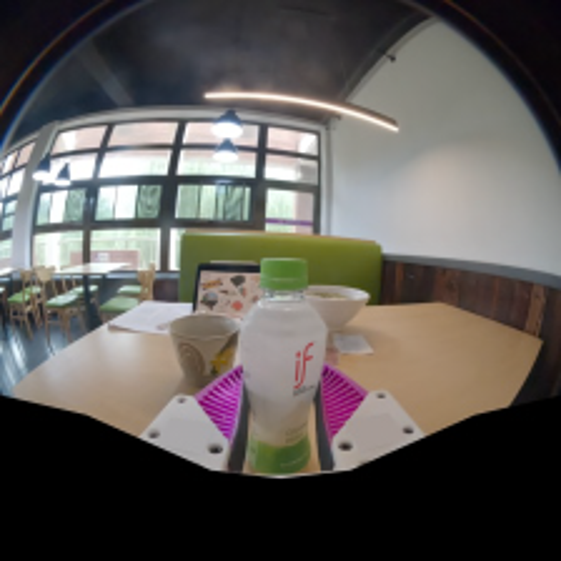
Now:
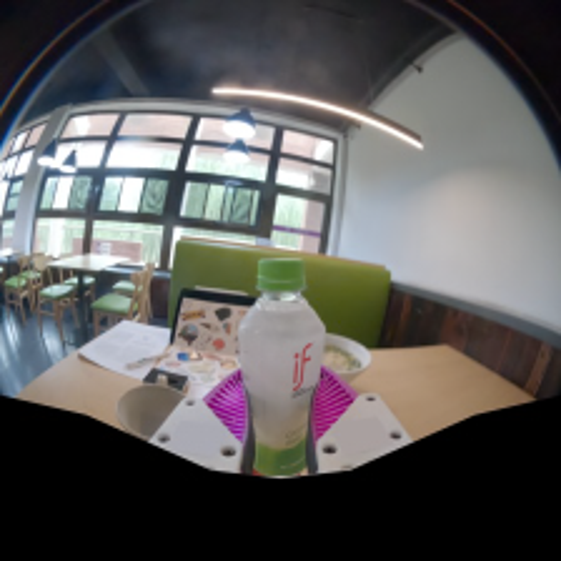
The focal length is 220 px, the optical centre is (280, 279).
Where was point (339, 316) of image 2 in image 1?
hidden
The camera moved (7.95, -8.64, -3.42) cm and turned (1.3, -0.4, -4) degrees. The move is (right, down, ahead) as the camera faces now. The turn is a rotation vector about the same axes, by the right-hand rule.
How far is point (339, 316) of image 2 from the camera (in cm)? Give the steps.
Same point in image 1: hidden, so can't triangulate
Depth: about 134.5 cm
